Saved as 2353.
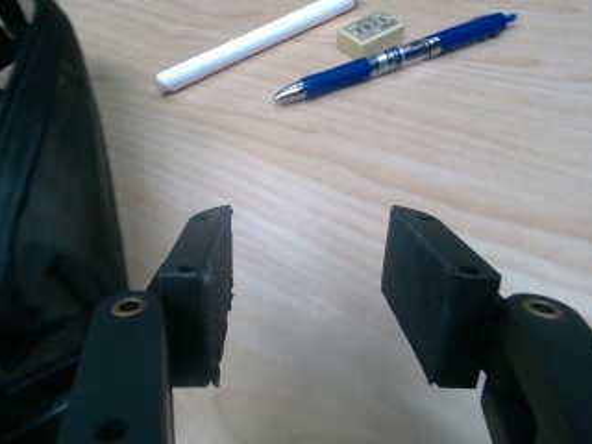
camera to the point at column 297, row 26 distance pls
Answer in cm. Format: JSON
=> {"result_cm": 25.4}
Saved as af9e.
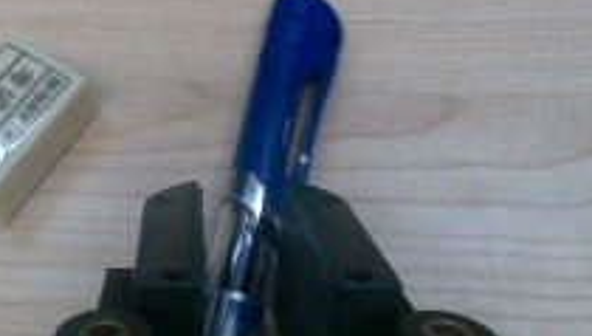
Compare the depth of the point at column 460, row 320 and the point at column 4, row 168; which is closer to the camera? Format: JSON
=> {"result": "point at column 460, row 320"}
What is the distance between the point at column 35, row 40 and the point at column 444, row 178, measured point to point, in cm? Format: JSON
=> {"result_cm": 9.3}
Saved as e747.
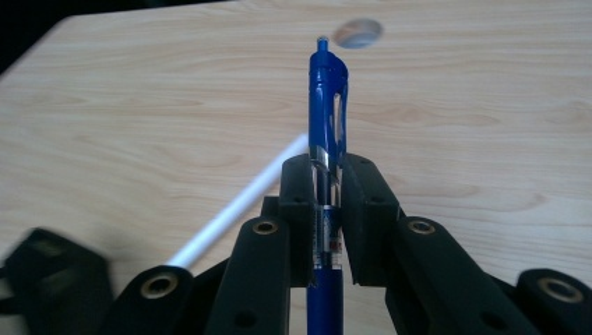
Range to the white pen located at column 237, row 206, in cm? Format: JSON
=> {"result_cm": 21.9}
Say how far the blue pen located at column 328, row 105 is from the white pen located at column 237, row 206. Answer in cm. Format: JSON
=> {"result_cm": 13.0}
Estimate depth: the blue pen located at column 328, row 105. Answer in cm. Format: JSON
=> {"result_cm": 11.3}
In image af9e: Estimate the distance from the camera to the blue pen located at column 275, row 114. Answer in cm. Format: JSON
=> {"result_cm": 10.1}
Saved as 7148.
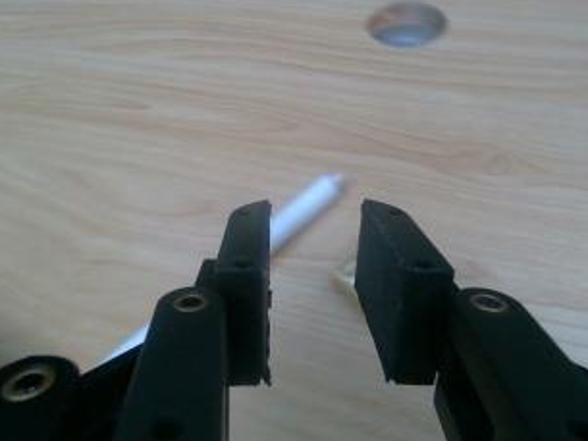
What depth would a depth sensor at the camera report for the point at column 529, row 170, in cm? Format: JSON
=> {"result_cm": 20.2}
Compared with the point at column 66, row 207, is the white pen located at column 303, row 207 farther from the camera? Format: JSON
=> {"result": false}
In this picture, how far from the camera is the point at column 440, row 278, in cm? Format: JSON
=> {"result_cm": 7.6}
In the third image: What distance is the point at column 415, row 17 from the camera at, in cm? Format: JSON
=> {"result_cm": 29.6}
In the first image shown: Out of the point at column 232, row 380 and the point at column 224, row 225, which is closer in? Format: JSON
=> {"result": "point at column 224, row 225"}
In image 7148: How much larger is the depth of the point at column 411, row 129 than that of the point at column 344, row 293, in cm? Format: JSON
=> {"result_cm": 4.4}
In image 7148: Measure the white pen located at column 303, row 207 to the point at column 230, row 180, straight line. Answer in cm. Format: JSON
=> {"result_cm": 4.9}
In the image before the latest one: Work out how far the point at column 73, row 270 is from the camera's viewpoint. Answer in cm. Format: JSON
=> {"result_cm": 18.4}
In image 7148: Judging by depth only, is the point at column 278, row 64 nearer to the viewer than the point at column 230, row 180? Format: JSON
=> {"result": false}
